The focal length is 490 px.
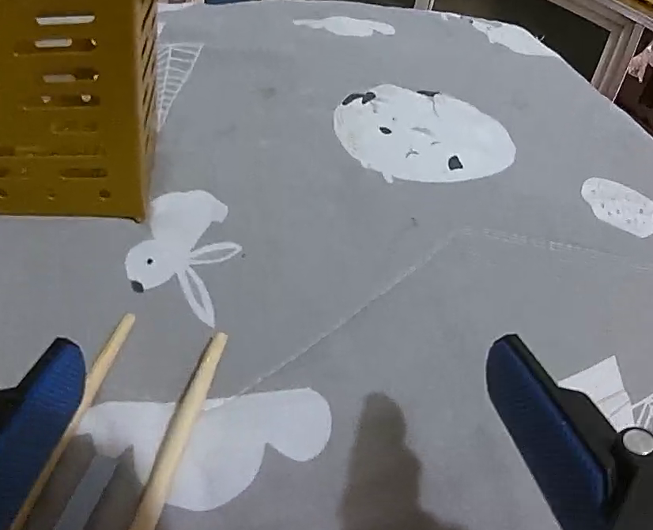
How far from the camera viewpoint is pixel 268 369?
152mm

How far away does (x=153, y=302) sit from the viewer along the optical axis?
0.159 m

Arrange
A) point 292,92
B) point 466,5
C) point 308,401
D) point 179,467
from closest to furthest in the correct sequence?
point 179,467, point 308,401, point 292,92, point 466,5

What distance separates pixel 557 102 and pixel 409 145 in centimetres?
17.3

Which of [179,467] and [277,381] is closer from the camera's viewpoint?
[179,467]

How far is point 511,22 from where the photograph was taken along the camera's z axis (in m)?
1.010

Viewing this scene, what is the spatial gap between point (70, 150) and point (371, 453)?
0.478 ft

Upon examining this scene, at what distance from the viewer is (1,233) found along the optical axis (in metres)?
0.162

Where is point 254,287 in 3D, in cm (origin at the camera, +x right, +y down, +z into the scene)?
(-2.5, 0.8, 17.1)

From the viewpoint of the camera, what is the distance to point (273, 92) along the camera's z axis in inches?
10.20

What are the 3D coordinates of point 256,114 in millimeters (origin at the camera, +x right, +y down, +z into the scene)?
(-36, -77, 241)

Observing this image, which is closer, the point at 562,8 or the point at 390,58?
the point at 390,58

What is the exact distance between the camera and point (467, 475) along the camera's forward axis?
13.8cm

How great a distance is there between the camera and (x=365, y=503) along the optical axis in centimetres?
12.8

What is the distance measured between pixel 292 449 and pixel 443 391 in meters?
0.054

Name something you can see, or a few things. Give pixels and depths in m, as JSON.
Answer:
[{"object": "tablecloth", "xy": [439, 277], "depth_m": 0.191}]

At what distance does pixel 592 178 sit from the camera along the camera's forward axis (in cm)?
26.7

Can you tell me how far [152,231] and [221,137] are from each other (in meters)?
0.068
